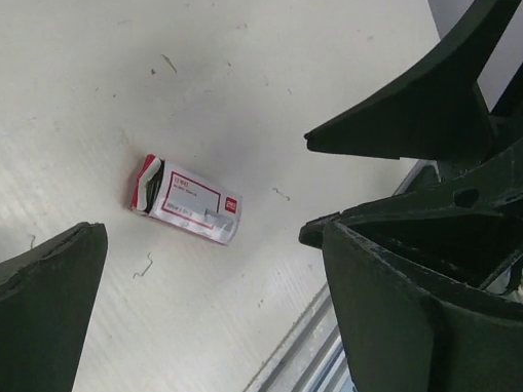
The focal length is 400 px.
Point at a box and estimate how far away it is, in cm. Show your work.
Location: (187, 200)
Edge pixels: (178, 227), (197, 177)
Size in pixels = √((197 - 178)² + (227 - 177)²) = 53 px
Real size ≈ 3.5 cm
Depth = focal length · real size / size in pixels = 400 · 3.5 / 53 = 26.4 cm
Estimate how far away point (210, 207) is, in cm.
27.4
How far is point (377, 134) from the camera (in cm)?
23.7
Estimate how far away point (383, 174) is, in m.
0.451
